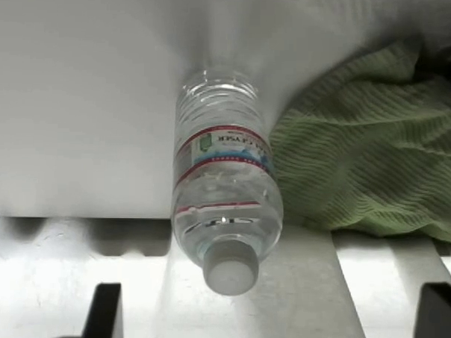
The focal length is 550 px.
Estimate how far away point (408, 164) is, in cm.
41.0
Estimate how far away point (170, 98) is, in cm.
41.6
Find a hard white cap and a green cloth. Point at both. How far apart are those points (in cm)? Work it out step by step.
Hard white cap: at (229, 267), depth ≈ 26.4 cm
Green cloth: at (408, 136), depth ≈ 39.7 cm
Offset in the image plane ≈ 16.9 cm
Depth offset = 39.7 - 26.4 = 13.3 cm
Distance = sqrt(offset in the image plane^2 + depth offset^2) = sqrt(16.9^2 + 13.3^2) = 21.5 cm
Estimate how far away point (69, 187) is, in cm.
47.5
